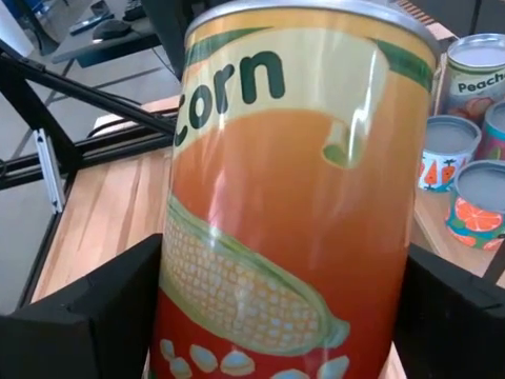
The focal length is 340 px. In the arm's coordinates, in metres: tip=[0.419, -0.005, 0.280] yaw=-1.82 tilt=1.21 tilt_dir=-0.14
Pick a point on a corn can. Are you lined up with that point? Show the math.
Corn can: pixel (294, 200)
Where the gripper would land if lowered vertically: (262, 250)
Gap right in the image ≈ 0.013 m
Gap up in the image ≈ -0.019 m (as if seen from straight overhead; perspective puts the point's pixel above the landing spot)
Image right, in the arm's axes = (cos(yaw), sin(yaw)) = (cos(-1.82), sin(-1.82)) = (-0.247, -0.969)
Image up, in the arm's axes = (-sin(yaw), cos(yaw)) = (0.969, -0.247)
Move = gap right × image right + gap up × image up = 0.013 × (-0.247, -0.969) + (-0.019) × (0.969, -0.247) = (-0.022, -0.008) m
Goal = tip + move = (0.419, -0.005) + (-0.022, -0.008) = (0.397, -0.013) m
Length of the move = √((-0.022)² + (-0.008)²) = 0.023 m
Lined up (within 0.02 m)? 0.023 ≥ 0.02, so no
